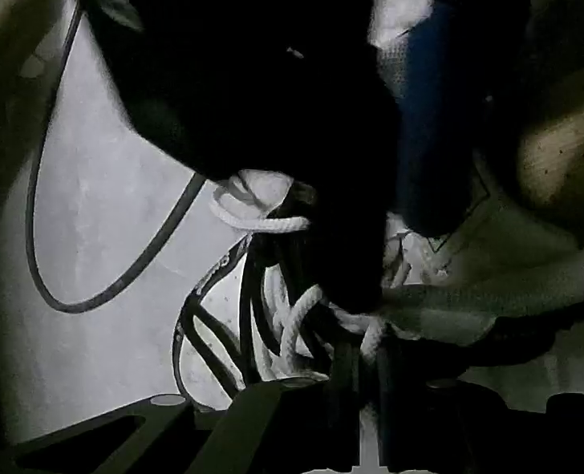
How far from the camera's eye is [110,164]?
45.3 cm

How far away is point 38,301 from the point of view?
520mm

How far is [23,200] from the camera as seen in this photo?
1.842 ft

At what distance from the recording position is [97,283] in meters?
0.449

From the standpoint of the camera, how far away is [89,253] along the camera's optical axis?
461 millimetres

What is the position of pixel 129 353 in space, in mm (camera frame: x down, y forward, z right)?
(83, 412, -117)

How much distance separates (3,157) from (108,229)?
268mm

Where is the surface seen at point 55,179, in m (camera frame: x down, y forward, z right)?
(-0.050, 0.516, -0.217)

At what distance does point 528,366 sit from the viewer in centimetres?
22.8

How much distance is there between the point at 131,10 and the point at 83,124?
1.551 feet

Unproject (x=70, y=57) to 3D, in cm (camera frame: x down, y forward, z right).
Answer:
(-16.9, 53.3, -21.7)

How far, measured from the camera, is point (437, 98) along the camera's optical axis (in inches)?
4.72

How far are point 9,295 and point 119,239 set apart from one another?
0.221 metres

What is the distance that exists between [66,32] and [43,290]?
0.834 feet

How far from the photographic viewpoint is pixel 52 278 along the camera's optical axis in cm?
50.1

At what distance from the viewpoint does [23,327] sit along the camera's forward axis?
539 millimetres
